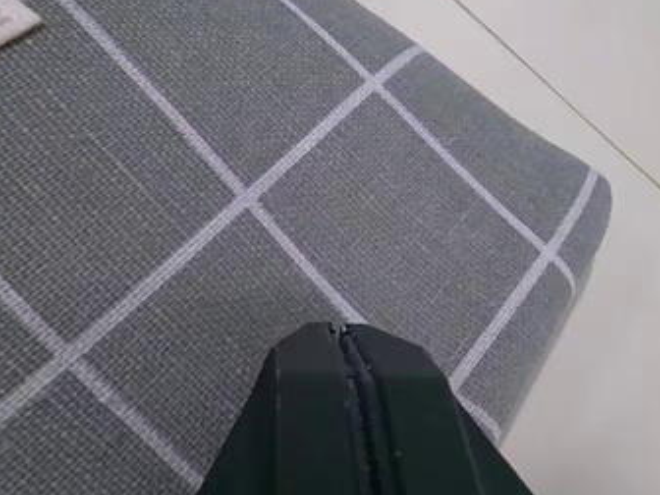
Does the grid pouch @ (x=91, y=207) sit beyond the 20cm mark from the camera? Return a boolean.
False
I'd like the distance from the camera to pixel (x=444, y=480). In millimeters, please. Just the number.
64
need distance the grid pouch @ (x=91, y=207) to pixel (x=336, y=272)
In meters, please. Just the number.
0.037
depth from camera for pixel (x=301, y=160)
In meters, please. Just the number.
0.123
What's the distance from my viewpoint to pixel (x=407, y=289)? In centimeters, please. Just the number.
12.2
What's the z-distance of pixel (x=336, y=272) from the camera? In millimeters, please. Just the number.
116
